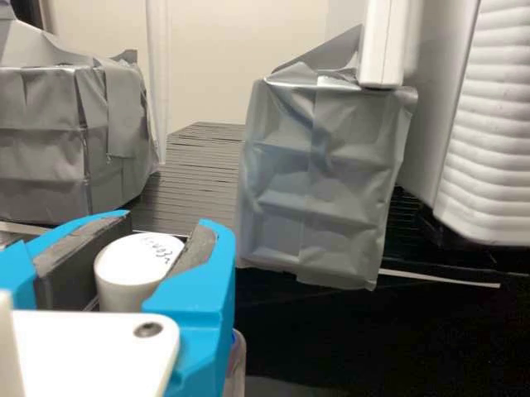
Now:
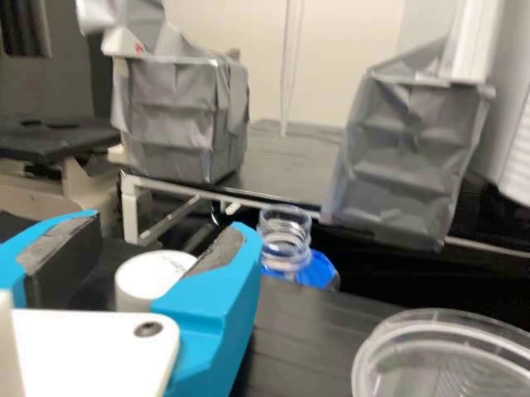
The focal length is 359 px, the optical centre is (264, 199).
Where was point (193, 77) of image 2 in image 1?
[46, 91]
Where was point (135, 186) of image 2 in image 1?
[2, 232]
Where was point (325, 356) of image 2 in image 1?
out of view
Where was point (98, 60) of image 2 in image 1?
hidden
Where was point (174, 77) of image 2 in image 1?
[23, 92]
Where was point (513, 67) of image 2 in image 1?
[440, 61]
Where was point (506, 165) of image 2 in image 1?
[440, 184]
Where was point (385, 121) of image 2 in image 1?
[288, 140]
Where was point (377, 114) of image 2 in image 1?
[277, 130]
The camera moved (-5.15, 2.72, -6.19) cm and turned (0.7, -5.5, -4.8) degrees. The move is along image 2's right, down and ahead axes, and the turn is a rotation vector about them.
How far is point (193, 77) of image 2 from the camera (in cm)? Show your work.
In image 1: (46, 91)
Lens distortion: small
With the camera's turn undone = (46, 91) rotated by (-0.7, 5.5, 4.8) degrees = (100, 85)
Shift in x = 100 - 193 = -93 px
Pixels from centre = 100 - 264 = -164 px
Depth = (focal length × move right - pixels from centre × move ahead) / shift = (359 × (-5.15) - (-164) × (-6.19)) / (-93) = (-1848.85 - 1015.16) / (-93) = -2864.01 / (-93) = 30.8 cm
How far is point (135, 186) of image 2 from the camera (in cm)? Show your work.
In image 1: (2, 232)
Lens distortion: small
With the camera's turn undone = (2, 232) rotated by (-0.7, 5.5, 4.8) degrees = (49, 215)
Shift in x = 49 - 135 = -86 px
Pixels from centre = 49 - 264 = -215 px
Depth = (focal length × move right - pixels from centre × move ahead) / shift = (359 × (-5.15) - (-215) × (-6.19)) / (-86) = (-1848.85 - 1330.85) / (-86) = -3179.7 / (-86) = 37.0 cm
